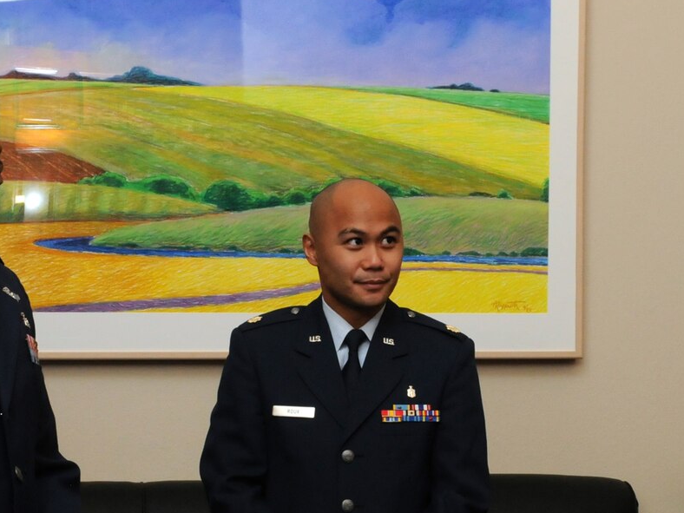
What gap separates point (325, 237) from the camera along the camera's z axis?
109 inches

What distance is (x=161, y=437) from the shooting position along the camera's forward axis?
12.8 feet

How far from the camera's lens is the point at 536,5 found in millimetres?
4094

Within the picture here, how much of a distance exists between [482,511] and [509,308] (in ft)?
4.48

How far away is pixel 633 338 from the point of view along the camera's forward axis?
4.12m

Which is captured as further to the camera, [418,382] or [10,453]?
[418,382]

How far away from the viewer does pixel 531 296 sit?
4.04 m

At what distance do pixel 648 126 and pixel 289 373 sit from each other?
71.0 inches

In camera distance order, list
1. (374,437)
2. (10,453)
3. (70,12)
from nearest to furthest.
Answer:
(10,453), (374,437), (70,12)

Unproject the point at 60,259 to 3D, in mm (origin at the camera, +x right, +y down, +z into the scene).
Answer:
(-759, 7, 3828)

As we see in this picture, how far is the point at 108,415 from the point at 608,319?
4.74ft

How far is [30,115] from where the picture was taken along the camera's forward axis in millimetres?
3822

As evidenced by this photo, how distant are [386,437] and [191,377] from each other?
1.30 m

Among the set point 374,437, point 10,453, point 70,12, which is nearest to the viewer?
point 10,453

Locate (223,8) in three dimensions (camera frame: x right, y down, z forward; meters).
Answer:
(-0.32, -0.68, 3.94)

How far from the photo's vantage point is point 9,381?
199 cm

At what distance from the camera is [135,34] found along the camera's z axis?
12.8ft

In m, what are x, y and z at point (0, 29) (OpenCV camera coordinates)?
(-0.91, -0.60, 3.81)

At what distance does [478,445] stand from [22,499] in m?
1.06

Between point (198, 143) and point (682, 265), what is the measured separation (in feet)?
4.70

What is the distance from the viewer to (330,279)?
2.77 metres

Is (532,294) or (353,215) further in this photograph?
(532,294)

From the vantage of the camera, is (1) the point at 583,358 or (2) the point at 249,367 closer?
(2) the point at 249,367
